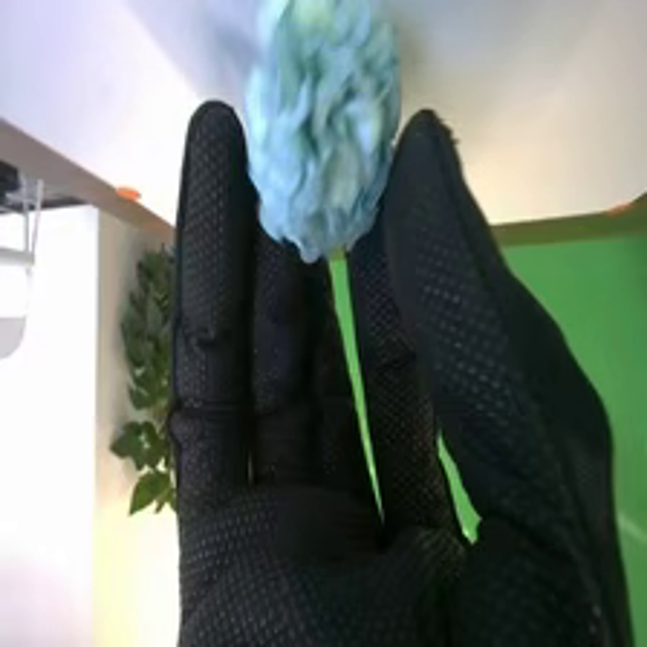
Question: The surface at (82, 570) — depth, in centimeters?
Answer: roughly 245.6 cm

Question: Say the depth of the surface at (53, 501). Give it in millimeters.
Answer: roughly 2492 mm

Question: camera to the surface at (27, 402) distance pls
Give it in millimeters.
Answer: roughly 2525 mm

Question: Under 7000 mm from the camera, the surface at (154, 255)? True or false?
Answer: true

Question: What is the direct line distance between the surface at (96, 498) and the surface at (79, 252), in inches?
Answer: roughly 43.6 in

